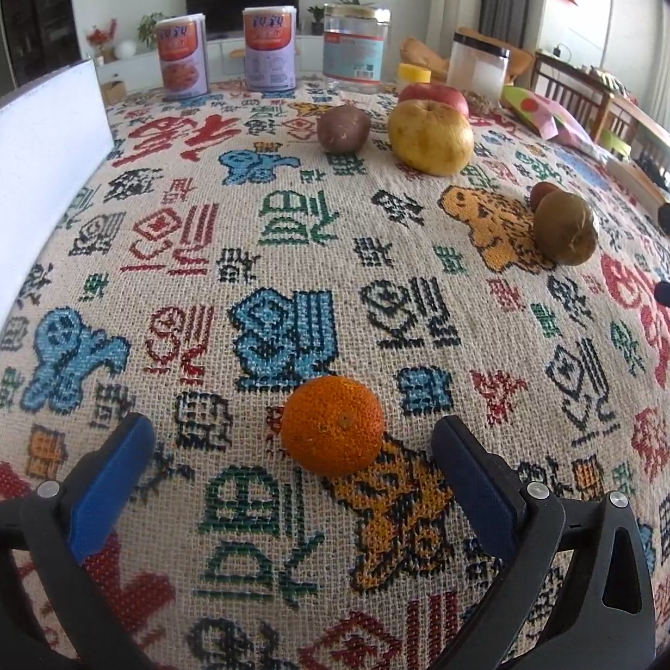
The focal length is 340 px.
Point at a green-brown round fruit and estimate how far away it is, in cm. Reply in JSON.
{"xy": [566, 228], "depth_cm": 14.0}
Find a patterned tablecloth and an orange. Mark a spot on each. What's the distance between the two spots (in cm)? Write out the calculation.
Patterned tablecloth: pixel (296, 268), depth: about 15.6 cm
Orange: pixel (332, 426), depth: about 9.0 cm
Difference across the image: about 5.5 cm
Depth difference = 15.6 - 9.0 = 6.6 cm
Straight-line distance = sqrt(difference across the image^2 + depth difference^2) = sqrt(5.5^2 + 6.6^2) = 8.6 cm
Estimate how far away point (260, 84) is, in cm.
33.4
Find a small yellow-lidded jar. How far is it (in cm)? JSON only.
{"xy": [414, 76], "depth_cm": 32.9}
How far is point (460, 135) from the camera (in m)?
0.182
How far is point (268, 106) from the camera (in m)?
0.309
